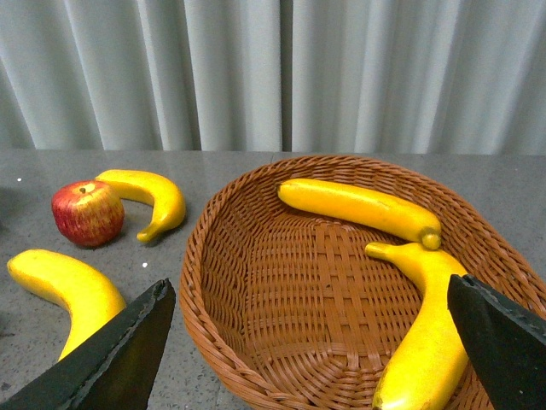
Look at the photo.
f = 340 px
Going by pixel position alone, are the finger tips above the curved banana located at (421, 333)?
yes
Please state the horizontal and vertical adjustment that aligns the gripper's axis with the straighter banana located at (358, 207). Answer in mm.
right 84 mm, down 115 mm
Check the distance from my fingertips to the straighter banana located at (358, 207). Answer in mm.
284 mm
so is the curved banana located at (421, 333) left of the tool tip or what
no
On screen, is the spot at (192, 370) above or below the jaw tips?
below
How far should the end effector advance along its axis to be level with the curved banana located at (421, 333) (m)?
0.078 m
